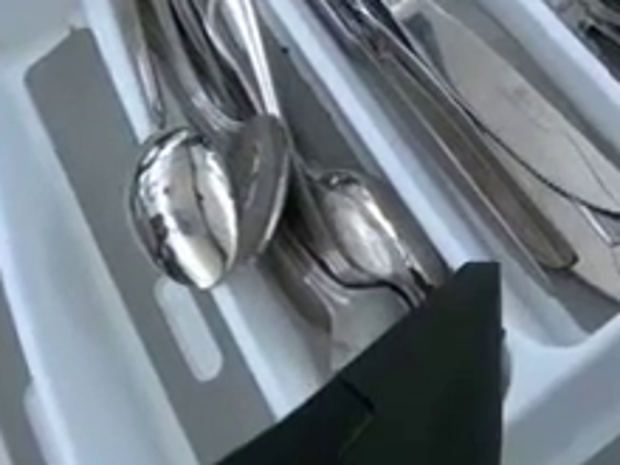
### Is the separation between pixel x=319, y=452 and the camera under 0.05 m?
no

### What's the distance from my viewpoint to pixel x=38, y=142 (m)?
Depth: 0.378 m.

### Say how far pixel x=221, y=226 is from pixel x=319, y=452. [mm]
I'd say 207 mm.

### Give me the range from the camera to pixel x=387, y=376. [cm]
Somewhere near 7.6 cm.

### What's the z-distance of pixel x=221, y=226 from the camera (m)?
Its depth is about 0.270 m.

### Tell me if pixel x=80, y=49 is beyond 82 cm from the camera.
no

